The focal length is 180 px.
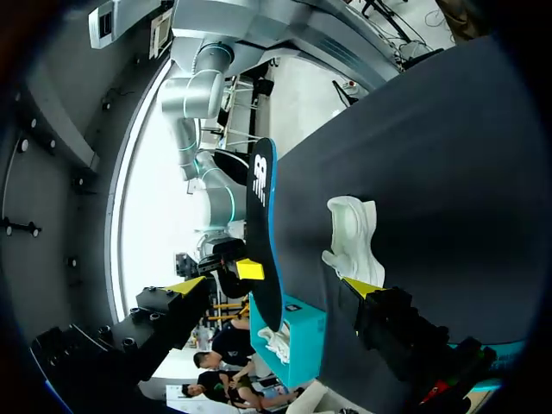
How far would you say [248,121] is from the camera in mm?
3713

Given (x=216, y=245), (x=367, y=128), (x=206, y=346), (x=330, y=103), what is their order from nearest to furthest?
(x=216, y=245) < (x=367, y=128) < (x=330, y=103) < (x=206, y=346)

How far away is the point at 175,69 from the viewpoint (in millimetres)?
2967

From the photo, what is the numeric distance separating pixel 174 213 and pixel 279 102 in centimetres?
263.8

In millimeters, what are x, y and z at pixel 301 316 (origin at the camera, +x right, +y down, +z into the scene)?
(85, 332, 501)

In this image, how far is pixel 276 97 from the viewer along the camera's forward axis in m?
2.886

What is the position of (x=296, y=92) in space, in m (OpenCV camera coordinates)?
(0.320, -1.747, 2.261)

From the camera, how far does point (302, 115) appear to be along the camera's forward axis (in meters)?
2.092

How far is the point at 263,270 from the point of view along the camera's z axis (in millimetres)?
224

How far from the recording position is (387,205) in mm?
376

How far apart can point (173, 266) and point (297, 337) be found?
113.55 inches

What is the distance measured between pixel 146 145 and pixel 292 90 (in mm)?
2783

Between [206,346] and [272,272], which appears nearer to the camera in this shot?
[272,272]

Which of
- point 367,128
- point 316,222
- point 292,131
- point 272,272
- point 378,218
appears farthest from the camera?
point 292,131

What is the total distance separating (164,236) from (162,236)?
0.033 meters

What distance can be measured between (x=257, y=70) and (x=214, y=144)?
207.4 cm

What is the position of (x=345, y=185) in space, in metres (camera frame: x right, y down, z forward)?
(0.209, -0.078, 0.506)

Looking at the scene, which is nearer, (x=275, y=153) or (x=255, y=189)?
(x=275, y=153)

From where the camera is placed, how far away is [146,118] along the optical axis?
2644 mm

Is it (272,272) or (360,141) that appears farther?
(360,141)

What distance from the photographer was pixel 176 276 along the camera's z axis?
2.646 m

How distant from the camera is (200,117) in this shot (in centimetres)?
42.4

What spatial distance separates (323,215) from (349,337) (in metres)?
0.407
